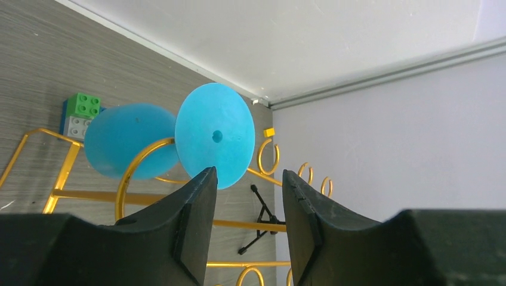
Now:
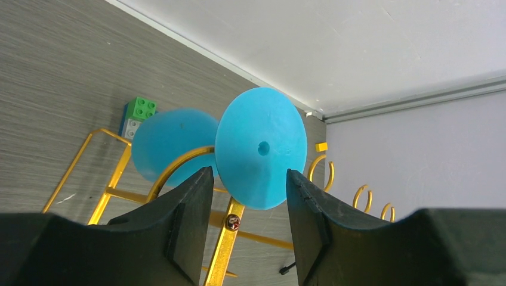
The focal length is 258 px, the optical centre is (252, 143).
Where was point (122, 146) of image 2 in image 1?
[64, 145]
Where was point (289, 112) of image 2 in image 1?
[237, 103]
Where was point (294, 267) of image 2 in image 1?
[251, 248]
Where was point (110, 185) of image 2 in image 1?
[56, 186]
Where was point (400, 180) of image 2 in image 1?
[339, 157]
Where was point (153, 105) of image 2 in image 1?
[96, 100]
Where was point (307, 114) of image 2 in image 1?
[253, 101]
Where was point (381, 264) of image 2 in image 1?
on the gripper
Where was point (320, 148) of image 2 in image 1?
[268, 134]
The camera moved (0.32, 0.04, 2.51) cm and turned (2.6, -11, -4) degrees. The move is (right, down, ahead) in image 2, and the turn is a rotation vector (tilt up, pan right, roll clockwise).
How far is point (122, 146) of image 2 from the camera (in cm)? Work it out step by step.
Match in image 1: (64, 145)
Lens distortion: small
Corrected for the turn = (64, 145) rotated by (-2.6, 11, 4) degrees = (131, 146)
Shift in x = 131 − 122 = 9 px, too small to triangulate
Estimated depth ≈ 42.6 cm
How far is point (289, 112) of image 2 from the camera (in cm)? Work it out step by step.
Match in image 1: (237, 103)
Lens distortion: small
Corrected for the turn = (237, 103) rotated by (-2.6, 11, 4) degrees = (289, 115)
Shift in y = 115 − 112 = 3 px, too small to triangulate
Estimated depth ≈ 17.3 cm
